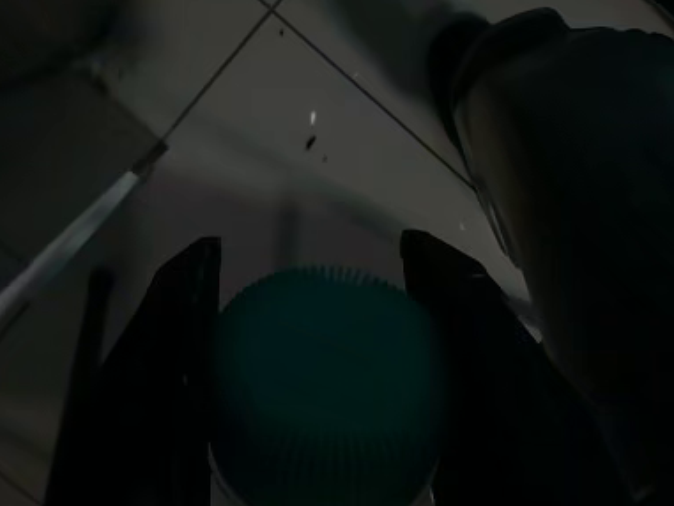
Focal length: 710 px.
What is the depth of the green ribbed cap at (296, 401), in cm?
7.7
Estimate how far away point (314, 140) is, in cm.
64.3
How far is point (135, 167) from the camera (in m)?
0.595
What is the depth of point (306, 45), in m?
0.624
